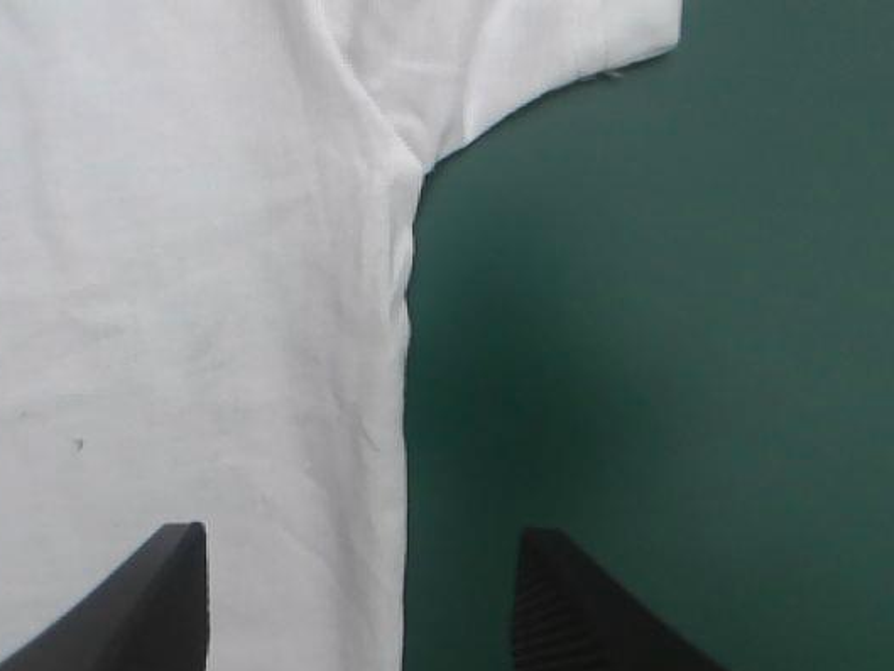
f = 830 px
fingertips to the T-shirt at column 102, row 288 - 116 mm.
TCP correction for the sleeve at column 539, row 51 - 39 mm right and 73 mm up.
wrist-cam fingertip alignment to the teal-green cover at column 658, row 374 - 68 mm right and 4 mm up.
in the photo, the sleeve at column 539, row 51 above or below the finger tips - Above.
